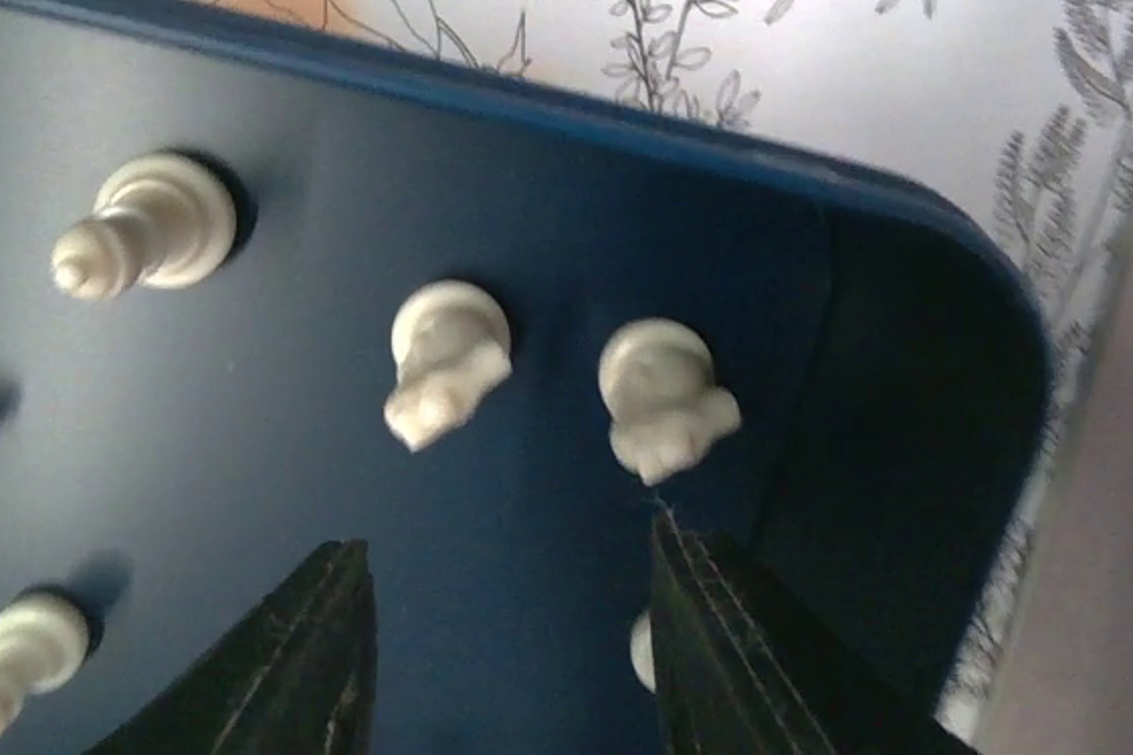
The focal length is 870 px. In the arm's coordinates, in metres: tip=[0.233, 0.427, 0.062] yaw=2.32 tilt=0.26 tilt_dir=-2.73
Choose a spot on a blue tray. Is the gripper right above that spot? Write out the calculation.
Blue tray: at (463, 89)
Going straight down, the gripper lands at: (511, 434)
Offset right in the picture ≈ -0.006 m
Offset up in the picture ≈ 0.054 m
Picture right, in the arm's axes = (cos(yaw), sin(yaw)) = (cos(2.32), sin(2.32)) = (-0.681, 0.732)
Picture up, in the arm's axes = (-sin(yaw), cos(yaw)) = (-0.732, -0.681)
Move = offset right × picture right + offset up × picture up = -0.006 × (-0.681, 0.732) + 0.054 × (-0.732, -0.681) = (-0.035, -0.041) m
Goal = tip + move = (0.233, 0.427) + (-0.035, -0.041) = (0.198, 0.386) m
Distance to move = √((-0.035)² + (-0.041)²) = 0.054 m
Lined up (within 0.02 m)? 0.054 ≥ 0.02, so no
